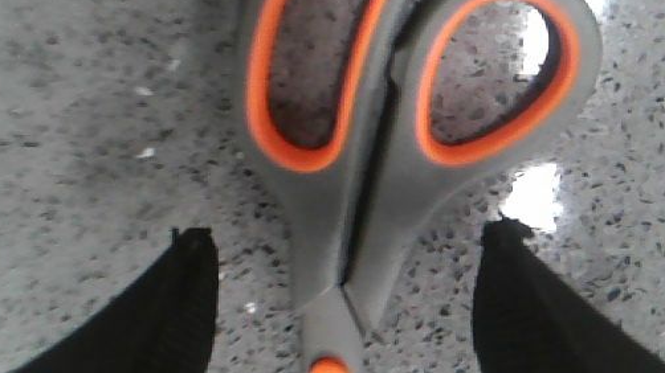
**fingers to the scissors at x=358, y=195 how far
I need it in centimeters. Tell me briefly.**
The scissors at x=358, y=195 lies roughly 4.1 centimeters from the fingertips.

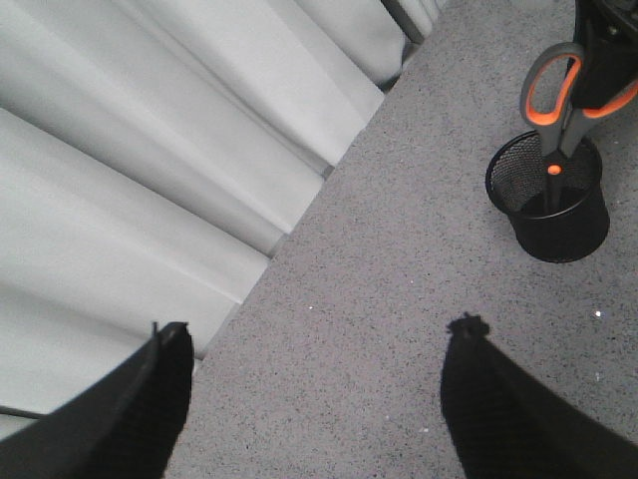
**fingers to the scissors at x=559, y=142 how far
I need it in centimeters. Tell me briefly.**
The scissors at x=559, y=142 lies roughly 35.4 centimeters from the fingertips.

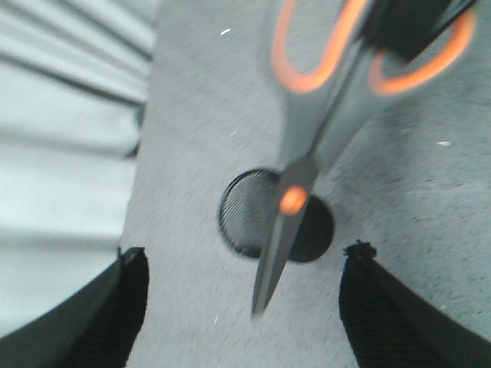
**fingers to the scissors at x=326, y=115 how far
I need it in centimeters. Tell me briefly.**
The scissors at x=326, y=115 lies roughly 8.6 centimeters from the fingertips.

